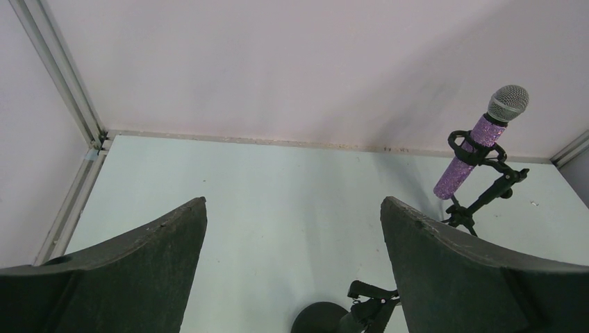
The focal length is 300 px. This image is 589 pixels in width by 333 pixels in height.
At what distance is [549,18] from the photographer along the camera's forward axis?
51.7 centimetres

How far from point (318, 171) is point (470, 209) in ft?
0.986

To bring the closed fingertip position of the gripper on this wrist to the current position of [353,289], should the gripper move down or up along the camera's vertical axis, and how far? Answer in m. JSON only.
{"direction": "down", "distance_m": 0.097}

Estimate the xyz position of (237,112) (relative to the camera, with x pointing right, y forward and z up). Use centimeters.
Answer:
(-12.6, 63.1, 11.4)

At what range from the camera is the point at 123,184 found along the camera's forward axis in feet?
1.806

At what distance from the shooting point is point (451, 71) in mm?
589

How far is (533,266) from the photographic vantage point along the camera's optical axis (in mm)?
63

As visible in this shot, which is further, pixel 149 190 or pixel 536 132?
pixel 536 132

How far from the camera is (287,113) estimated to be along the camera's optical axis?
641mm

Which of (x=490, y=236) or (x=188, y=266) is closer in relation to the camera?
(x=188, y=266)

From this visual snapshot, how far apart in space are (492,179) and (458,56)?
34.4cm

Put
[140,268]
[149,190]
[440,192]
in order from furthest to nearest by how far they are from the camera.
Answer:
[440,192], [149,190], [140,268]

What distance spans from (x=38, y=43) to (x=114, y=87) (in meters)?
0.124

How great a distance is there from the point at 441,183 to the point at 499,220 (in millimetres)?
193

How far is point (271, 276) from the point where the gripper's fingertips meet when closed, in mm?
382

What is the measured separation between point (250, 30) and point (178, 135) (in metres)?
0.291

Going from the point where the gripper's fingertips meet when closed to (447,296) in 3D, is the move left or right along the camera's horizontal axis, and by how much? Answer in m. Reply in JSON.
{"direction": "right", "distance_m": 0.045}

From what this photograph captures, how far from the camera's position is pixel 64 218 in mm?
526

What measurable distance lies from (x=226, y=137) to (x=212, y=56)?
198 mm

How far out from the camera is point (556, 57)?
0.581m

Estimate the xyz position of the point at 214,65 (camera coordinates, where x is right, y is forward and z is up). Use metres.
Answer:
(-0.150, 0.541, 0.184)

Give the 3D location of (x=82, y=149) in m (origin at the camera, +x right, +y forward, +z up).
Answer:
(-0.441, 0.609, 0.036)

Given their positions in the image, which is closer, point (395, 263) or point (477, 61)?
point (395, 263)

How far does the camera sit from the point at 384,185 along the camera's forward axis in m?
0.660

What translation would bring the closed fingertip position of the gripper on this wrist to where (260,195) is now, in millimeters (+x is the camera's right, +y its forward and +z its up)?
(-69, 440, -37)

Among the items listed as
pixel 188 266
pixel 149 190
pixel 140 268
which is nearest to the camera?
pixel 140 268

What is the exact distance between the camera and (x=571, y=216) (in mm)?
698
